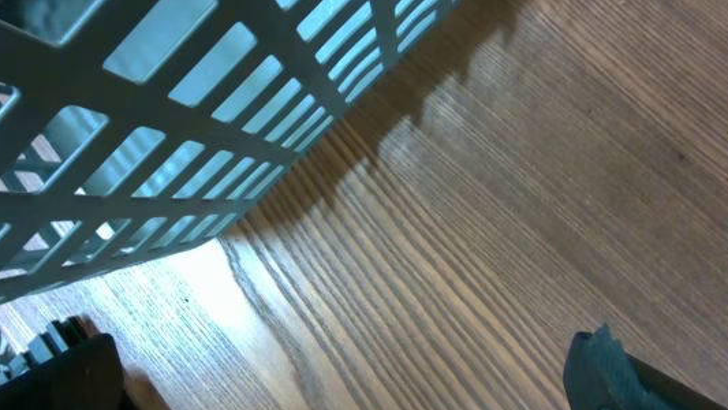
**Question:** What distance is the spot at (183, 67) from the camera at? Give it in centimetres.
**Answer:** About 10.4 cm.

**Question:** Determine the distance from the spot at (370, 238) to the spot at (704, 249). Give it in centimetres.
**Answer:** About 17.6 cm.

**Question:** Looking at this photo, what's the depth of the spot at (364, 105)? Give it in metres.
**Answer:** About 0.276 m.

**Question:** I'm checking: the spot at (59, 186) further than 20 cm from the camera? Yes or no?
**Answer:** No.

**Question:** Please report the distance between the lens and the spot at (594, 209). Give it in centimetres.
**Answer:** About 24.8 cm.

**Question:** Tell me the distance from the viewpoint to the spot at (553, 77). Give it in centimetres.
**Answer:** About 25.6 cm.

